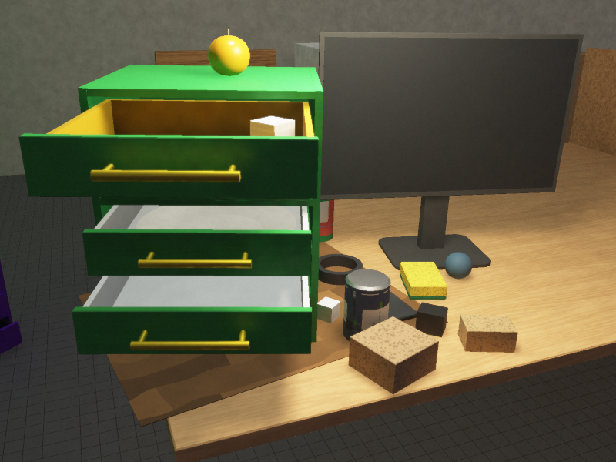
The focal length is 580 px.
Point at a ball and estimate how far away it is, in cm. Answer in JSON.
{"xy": [458, 265], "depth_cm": 117.5}
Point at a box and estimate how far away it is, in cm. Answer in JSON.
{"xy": [393, 354], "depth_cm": 85.4}
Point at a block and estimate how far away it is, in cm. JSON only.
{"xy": [431, 319], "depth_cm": 99.1}
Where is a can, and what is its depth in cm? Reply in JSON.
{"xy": [365, 300], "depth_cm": 93.0}
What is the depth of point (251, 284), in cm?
96.0
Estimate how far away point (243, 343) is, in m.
0.733
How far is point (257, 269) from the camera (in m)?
0.809
